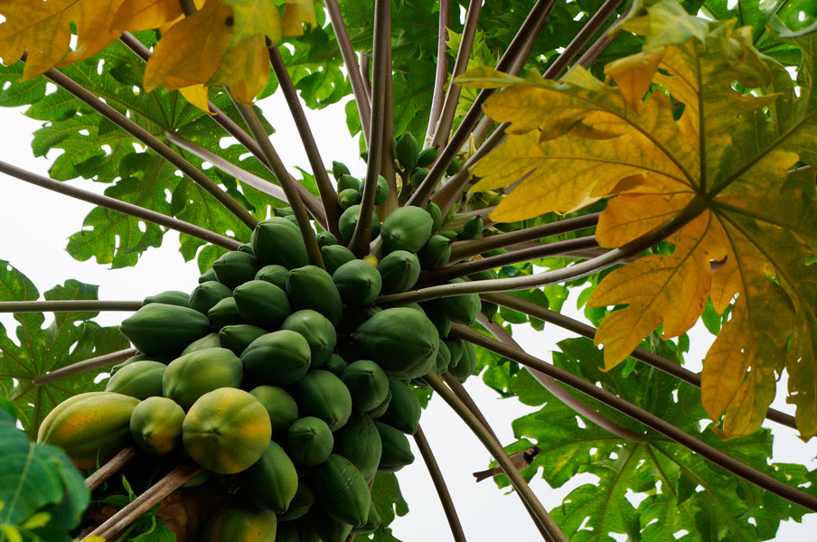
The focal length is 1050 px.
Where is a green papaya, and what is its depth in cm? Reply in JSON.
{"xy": [89, 426], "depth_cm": 151.4}
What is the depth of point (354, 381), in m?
1.744
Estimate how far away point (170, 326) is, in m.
1.747
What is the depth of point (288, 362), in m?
1.648
